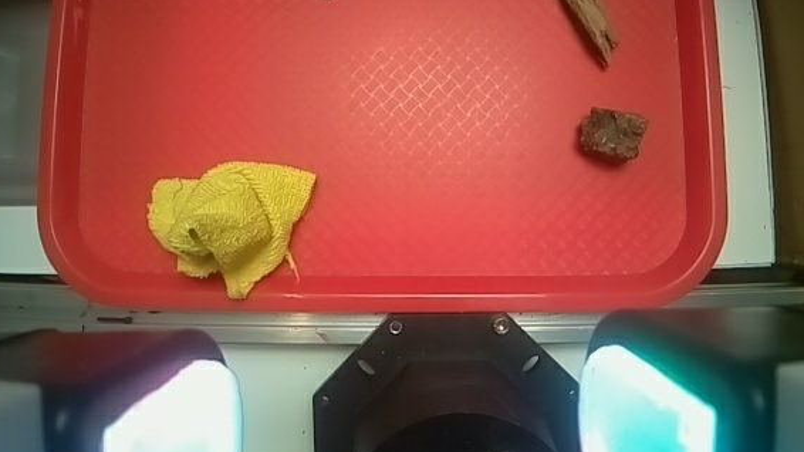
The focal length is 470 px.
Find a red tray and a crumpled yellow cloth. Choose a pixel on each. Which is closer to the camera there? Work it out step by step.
Red tray: pixel (432, 248), depth ≈ 28.6 cm
Crumpled yellow cloth: pixel (230, 221), depth ≈ 24.9 cm
Depths: 24.9 < 28.6
Closer to the camera: crumpled yellow cloth
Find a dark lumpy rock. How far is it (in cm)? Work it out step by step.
Position in the image: (612, 134)
Edge pixels: (578, 127), (640, 142)
Apparent span = √((640 − 578)² + (142 − 127)²) = 64 px
True span ≈ 3.8 cm
Distance from the camera = focal length × true span / apparent span = 470 × 3.8 / 64 = 27.9 cm
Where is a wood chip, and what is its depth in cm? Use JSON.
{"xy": [587, 12], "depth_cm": 28.5}
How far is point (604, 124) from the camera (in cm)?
28.0
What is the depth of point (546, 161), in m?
0.289
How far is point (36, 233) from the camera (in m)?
0.300
